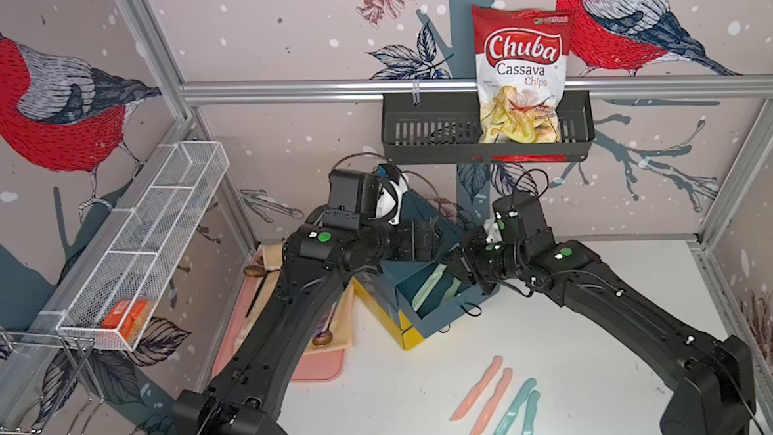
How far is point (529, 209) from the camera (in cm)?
65.5
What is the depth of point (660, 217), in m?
1.243
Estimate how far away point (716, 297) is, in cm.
113.2
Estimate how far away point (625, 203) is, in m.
1.223
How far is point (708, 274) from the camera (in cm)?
118.4
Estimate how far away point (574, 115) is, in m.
0.953
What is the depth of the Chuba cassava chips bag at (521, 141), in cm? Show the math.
Actual span: about 14.8 cm
Edges: (481, 140), (561, 142)
Apparent span = sqrt((561 - 481)^2 + (142 - 140)^2) = 80 px
Focal length: about 480 px
Distance from the camera = focal length * actual span / apparent span = 480 * 14.8 / 80 = 88.8 cm
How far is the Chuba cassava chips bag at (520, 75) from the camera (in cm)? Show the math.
Actual span: about 23.1 cm
Edges: (518, 142), (522, 8)
Apparent span = sqrt((522 - 518)^2 + (142 - 8)^2) = 134 px
Distance from the camera = focal length * actual span / apparent span = 480 * 23.1 / 134 = 82.7 cm
